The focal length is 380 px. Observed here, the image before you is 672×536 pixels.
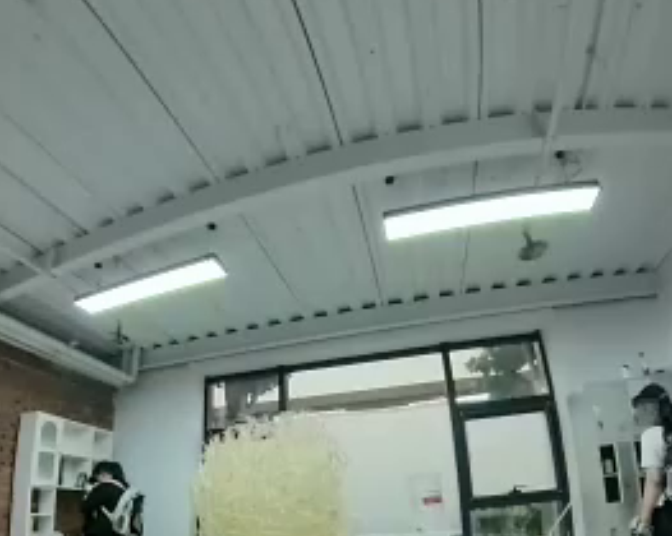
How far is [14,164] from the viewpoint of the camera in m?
1.913

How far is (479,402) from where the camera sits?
3.494m

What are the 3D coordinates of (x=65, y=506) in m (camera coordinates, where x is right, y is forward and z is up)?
(-2.486, 2.500, -2.055)

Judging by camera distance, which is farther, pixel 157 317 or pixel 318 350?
pixel 318 350

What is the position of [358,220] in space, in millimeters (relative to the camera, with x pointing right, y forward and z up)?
(162, 2825, 333)

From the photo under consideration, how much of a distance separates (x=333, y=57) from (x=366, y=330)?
2497 mm

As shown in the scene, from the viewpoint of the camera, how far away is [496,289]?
3.693 m

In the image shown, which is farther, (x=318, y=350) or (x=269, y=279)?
(x=318, y=350)

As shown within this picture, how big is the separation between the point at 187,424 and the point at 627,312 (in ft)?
15.198

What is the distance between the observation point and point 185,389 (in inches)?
153.23

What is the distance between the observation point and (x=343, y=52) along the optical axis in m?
1.824

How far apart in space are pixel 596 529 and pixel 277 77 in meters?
3.599

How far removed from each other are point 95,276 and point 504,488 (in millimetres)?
4025

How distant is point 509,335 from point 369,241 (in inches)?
72.82

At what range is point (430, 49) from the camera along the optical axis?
184.7 centimetres

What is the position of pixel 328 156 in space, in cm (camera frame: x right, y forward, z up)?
(-3.5, 220.4, 61.2)

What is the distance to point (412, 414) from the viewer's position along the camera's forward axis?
3.559 m

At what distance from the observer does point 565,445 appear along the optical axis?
3.023 meters

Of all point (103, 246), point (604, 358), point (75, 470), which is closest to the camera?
point (103, 246)

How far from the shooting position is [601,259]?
3371 mm

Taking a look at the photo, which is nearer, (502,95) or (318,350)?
(502,95)

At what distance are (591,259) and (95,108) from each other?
389.5 centimetres

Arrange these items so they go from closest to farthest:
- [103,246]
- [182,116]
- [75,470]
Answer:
1. [182,116]
2. [103,246]
3. [75,470]
